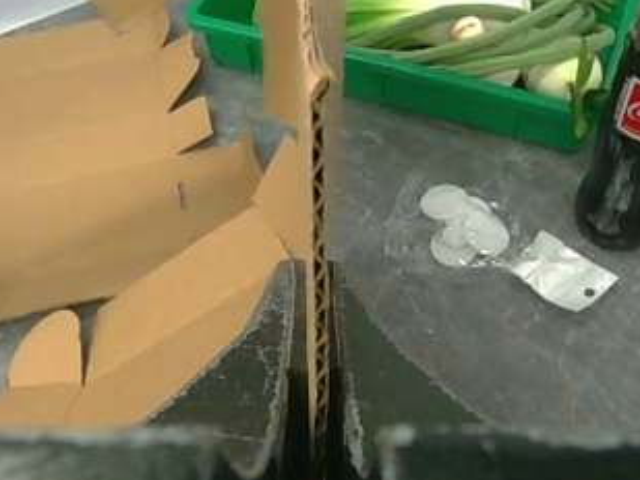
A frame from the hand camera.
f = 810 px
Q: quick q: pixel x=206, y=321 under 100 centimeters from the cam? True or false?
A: True.
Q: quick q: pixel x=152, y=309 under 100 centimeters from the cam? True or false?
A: True.
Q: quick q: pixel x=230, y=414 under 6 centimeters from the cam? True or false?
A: False.
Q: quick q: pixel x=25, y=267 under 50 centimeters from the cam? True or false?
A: False.
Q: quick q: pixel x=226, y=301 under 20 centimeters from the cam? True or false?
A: False.
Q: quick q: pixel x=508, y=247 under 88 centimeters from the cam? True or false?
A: True.
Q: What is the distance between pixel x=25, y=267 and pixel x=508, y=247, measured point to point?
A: 37.0 centimeters.
